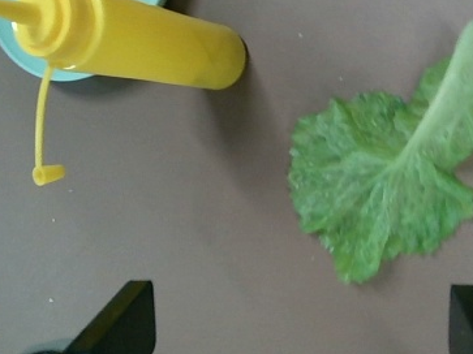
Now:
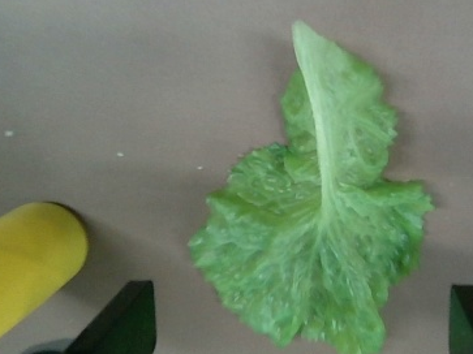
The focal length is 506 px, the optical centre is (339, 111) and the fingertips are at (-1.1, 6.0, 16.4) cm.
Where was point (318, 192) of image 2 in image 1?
[403, 146]
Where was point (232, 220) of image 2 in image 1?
[337, 122]
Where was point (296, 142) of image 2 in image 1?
[414, 104]
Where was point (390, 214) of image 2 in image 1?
[439, 200]
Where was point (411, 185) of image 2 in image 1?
[468, 189]
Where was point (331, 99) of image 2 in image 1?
[459, 86]
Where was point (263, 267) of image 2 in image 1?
[331, 170]
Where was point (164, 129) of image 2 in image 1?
[338, 39]
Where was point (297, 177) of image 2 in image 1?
[398, 126]
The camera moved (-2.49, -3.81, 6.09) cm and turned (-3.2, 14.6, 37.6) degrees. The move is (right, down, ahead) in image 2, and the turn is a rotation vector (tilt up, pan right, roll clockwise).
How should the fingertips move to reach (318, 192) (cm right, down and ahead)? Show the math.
In image 1: (403, 146)
Lens distortion: small
Corrected for the turn = (403, 146) rotated by (3.2, -14.6, -37.6) degrees = (281, 114)
Disparity in y = 114 - 192 = -78 px
Pixels from centre = 114 - 111 = 3 px
Depth = (focal length * move down - pixels from centre * move ahead) / disparity = (506 * (-3.81) - 3 * 6.09) / (-78) = (-1927.86 - 18.27) / (-78) = -1946.13 / (-78) = 25.0 cm
Right of the camera = (x - centre x) * depth / focal length = (318 - 339) * 25.0 / 506 = -1.0 cm
Down from the camera = (y - centre y) * depth / focal length = (192 - 111) * 25.0 / 506 = 4.0 cm
Offset = (right, down, depth) - fingertips = (-1.0, 4.0, 25.0) - (-1.1, 6.0, 16.4) = (0.1, -2.0, 8.6) cm
Between the fingers? no
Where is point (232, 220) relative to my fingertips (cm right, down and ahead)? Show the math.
In image 1: (337, 122)
Lens distortion: small
Corrected for the turn = (337, 122) rotated by (3.2, -14.6, -37.6) degrees = (213, 136)
Disparity in y = 136 - 220 = -84 px
Pixels from centre = 136 - 111 = 25 px
Depth = (focal length * move down - pixels from centre * move ahead) / disparity = (506 * (-3.81) - 25 * 6.09) / (-84) = (-1927.86 - 152.25) / (-84) = -2080.11 / (-84) = 24.8 cm
Right of the camera = (x - centre x) * depth / focal length = (232 - 339) * 24.8 / 506 = -5.2 cm
Down from the camera = (y - centre y) * depth / focal length = (220 - 111) * 24.8 / 506 = 5.3 cm
Offset = (right, down, depth) - fingertips = (-5.2, 5.3, 24.8) - (-1.1, 6.0, 16.4) = (-4.1, -0.7, 8.4) cm
Between the fingers? no
